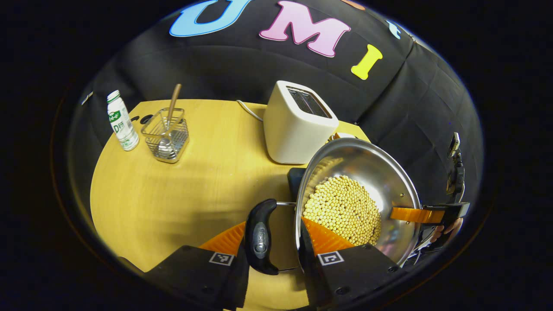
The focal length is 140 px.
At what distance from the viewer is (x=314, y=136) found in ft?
0.913

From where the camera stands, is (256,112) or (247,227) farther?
(256,112)

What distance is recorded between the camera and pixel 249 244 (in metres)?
0.080

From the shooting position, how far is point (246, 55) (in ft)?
1.331

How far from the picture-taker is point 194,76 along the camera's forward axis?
0.416 metres

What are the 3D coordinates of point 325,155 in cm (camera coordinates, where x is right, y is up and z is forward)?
(6.4, 0.4, 17.3)

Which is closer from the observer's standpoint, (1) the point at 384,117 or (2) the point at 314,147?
(2) the point at 314,147

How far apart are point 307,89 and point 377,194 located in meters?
0.369

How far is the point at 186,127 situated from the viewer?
0.948ft

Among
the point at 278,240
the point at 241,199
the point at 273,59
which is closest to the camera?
the point at 278,240

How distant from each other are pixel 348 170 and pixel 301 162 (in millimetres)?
148

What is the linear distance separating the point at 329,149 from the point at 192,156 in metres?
0.305

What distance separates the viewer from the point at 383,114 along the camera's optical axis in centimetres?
76.7

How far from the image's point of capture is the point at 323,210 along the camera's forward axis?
18.0 centimetres

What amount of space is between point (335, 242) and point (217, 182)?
0.267 meters

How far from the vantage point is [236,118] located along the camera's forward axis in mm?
444

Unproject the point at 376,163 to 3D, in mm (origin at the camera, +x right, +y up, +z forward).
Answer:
(189, -11, 213)

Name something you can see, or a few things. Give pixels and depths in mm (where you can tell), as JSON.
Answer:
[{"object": "pot", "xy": [380, 172], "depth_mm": 216}, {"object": "black side handle", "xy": [259, 237], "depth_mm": 84}, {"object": "wooden table", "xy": [181, 194], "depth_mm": 230}, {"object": "wire basket", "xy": [166, 136]}, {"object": "bottle", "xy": [122, 123]}, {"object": "white toaster", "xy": [293, 129], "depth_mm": 264}]
